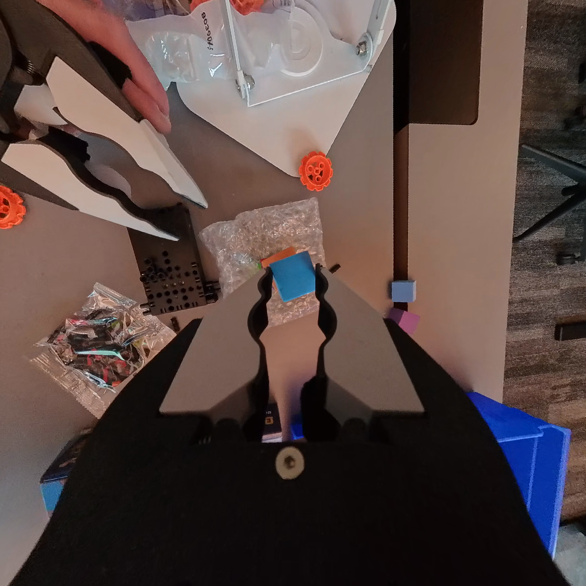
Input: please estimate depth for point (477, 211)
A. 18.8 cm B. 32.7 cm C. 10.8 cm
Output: B. 32.7 cm
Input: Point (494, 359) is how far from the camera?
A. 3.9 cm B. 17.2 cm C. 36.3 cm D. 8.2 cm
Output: C. 36.3 cm
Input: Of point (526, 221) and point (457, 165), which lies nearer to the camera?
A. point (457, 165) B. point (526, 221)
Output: A. point (457, 165)
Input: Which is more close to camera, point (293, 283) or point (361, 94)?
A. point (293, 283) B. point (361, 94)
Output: A. point (293, 283)
